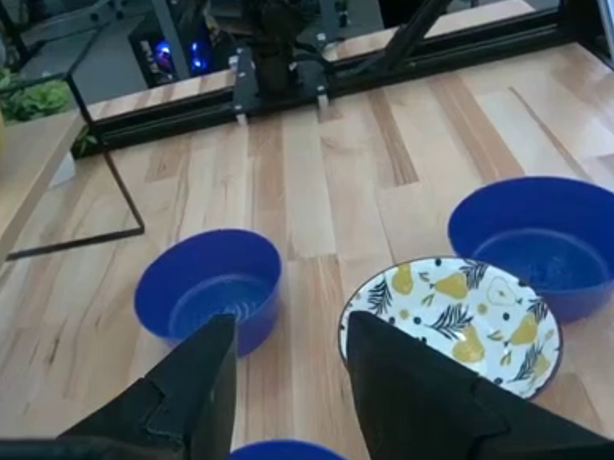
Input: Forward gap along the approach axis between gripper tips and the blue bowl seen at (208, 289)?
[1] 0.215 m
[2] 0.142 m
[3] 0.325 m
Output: [3] 0.325 m
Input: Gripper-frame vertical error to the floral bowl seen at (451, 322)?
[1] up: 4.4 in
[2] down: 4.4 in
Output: [2] down: 4.4 in
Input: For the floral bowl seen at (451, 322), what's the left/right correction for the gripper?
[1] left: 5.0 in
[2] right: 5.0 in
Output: [2] right: 5.0 in
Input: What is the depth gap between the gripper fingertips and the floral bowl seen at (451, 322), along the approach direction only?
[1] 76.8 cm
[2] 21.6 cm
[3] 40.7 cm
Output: [2] 21.6 cm
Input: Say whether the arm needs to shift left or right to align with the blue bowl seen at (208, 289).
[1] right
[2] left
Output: [2] left
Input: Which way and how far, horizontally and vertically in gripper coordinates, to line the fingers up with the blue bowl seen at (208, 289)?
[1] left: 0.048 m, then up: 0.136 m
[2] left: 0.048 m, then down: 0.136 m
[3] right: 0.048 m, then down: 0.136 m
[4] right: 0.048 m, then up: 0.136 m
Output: [2] left: 0.048 m, then down: 0.136 m
